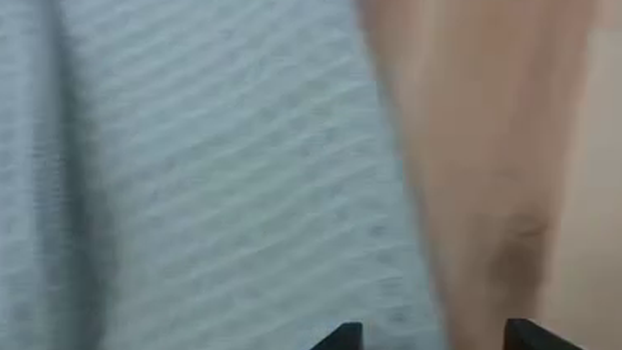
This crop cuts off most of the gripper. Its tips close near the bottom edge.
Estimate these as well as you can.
Is the light grey towel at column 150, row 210 at a distance of less than 10 centimetres from the tips of the gripper fingers? Return JSON.
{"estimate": true}
